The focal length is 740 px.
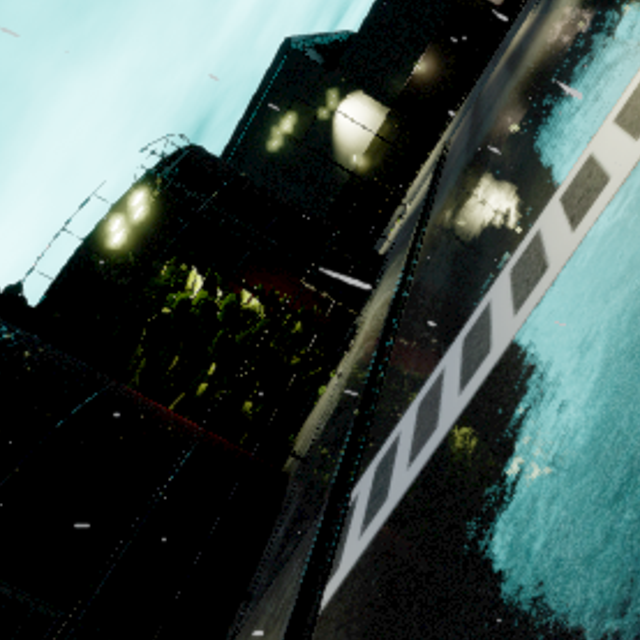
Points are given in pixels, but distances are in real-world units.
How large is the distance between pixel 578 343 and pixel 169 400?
2551 cm

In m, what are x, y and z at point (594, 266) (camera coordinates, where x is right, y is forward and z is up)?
(3.00, 7.58, 0.57)

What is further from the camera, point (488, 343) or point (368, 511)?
point (368, 511)

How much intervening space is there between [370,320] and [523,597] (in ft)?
76.2

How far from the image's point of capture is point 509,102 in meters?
25.7

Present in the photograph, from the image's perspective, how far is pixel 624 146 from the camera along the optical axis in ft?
28.9

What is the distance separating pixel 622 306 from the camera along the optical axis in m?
6.34

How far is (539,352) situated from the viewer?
7935mm

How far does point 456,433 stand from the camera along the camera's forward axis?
9465 millimetres

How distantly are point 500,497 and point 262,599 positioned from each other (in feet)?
31.3

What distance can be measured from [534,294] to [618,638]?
567cm

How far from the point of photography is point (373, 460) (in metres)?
13.7

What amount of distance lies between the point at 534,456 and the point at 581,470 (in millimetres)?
1030

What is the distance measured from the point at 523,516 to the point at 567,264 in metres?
3.56

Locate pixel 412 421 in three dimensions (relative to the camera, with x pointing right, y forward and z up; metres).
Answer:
(1.62, 12.34, -1.61)

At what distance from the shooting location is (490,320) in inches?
427

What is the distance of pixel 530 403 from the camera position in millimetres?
7409

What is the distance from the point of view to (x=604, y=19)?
1515 centimetres

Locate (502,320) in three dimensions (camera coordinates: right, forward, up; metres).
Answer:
(2.62, 10.20, 0.01)
